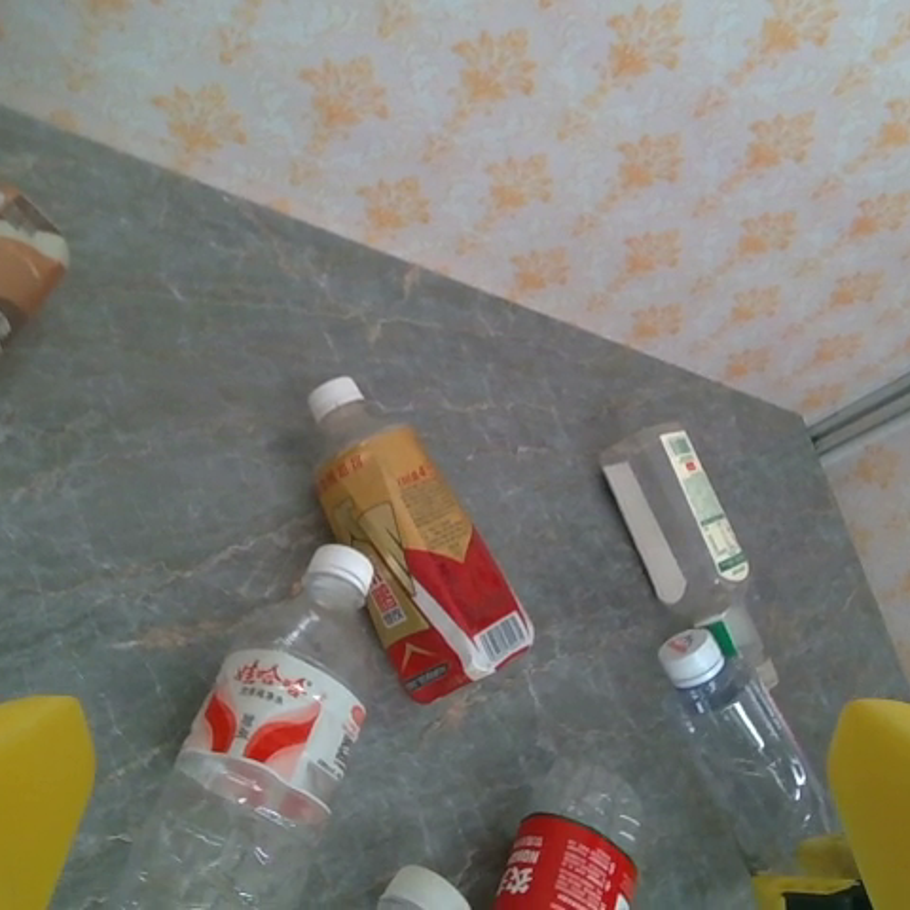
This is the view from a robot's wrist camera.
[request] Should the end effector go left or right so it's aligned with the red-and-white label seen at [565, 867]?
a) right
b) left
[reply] a
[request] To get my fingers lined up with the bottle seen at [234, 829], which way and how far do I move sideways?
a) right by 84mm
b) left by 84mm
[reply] b
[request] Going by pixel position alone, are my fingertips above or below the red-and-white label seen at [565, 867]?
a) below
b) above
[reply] b
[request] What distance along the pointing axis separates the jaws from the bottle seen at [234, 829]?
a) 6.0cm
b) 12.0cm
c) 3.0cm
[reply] b
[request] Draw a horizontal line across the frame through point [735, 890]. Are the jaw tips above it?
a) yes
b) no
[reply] a
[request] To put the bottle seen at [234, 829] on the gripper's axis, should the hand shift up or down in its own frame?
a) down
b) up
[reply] a
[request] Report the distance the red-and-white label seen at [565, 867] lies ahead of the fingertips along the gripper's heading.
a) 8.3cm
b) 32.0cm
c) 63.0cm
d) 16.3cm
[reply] d
